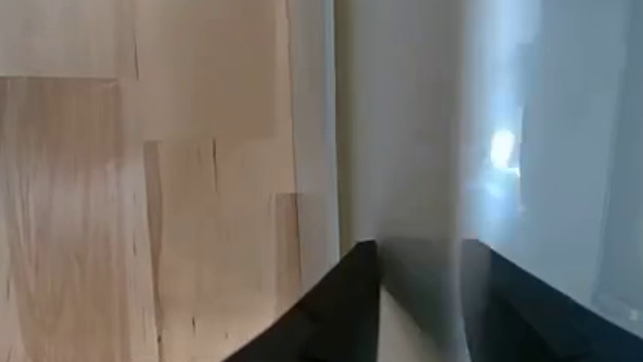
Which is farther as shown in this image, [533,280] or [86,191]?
[86,191]

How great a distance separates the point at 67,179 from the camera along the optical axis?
184 mm

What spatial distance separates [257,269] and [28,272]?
0.263ft

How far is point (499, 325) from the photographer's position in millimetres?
78

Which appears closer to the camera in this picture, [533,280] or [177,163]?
[533,280]

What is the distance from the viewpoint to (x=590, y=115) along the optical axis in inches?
8.14

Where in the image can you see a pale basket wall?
[398,128]

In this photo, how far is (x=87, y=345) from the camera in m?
0.201

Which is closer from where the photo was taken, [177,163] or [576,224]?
[177,163]

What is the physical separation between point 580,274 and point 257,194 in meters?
0.151

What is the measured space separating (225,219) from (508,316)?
0.473ft

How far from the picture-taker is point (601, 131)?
209 mm

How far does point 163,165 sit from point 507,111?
0.136 meters

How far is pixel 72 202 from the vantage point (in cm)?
18.6

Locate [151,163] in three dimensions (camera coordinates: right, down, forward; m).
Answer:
(-0.061, -0.006, 0.190)

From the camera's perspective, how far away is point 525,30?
0.634ft

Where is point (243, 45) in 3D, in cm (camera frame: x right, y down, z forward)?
(-2.8, -4.9, 18.7)

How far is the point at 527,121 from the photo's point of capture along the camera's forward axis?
0.666ft
